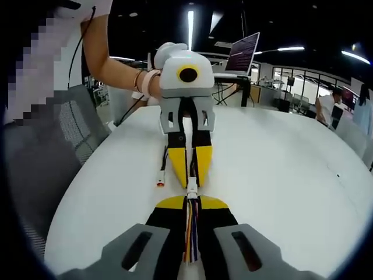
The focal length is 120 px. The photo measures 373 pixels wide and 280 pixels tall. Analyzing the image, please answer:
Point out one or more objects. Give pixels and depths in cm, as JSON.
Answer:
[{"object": "orange plug", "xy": [161, 183], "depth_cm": 15.9}]

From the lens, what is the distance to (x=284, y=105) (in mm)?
3076

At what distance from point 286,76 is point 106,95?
25.085 ft

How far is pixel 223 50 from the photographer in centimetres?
433.6

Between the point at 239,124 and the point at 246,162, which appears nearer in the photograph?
the point at 246,162

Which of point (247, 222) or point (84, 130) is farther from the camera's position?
point (84, 130)

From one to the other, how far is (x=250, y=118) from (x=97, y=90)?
5.422m

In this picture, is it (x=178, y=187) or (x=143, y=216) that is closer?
(x=143, y=216)

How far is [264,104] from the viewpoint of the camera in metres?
3.743

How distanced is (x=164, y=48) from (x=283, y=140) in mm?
345

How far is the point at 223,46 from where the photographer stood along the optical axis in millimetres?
3930

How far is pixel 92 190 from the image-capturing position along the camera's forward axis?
134 mm

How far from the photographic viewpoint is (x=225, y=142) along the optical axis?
10.25 inches

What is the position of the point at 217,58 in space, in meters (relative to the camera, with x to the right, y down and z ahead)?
(1.321, -4.037, 4.863)

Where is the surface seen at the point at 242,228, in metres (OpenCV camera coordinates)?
(0.029, 0.048, 0.052)

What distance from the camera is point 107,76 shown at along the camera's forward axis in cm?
23.7

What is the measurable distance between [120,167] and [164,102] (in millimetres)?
132

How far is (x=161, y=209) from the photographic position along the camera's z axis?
83 millimetres
